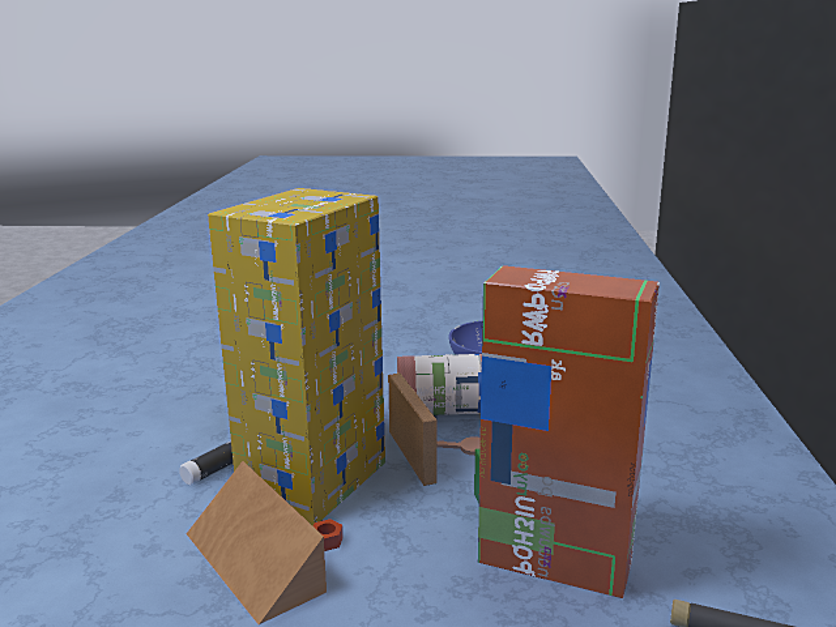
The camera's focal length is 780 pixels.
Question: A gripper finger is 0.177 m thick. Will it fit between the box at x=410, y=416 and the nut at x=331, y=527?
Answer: no

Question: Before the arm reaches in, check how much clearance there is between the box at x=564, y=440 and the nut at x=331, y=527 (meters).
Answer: 0.091 m

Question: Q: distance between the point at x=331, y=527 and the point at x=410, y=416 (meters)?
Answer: 0.109 m

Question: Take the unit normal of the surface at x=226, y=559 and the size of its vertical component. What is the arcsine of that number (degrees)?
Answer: 48 degrees

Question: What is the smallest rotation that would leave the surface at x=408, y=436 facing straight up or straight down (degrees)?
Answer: 90 degrees

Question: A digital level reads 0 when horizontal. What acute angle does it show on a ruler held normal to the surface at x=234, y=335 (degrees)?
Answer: 0 degrees

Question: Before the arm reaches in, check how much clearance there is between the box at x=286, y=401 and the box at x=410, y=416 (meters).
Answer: 0.017 m

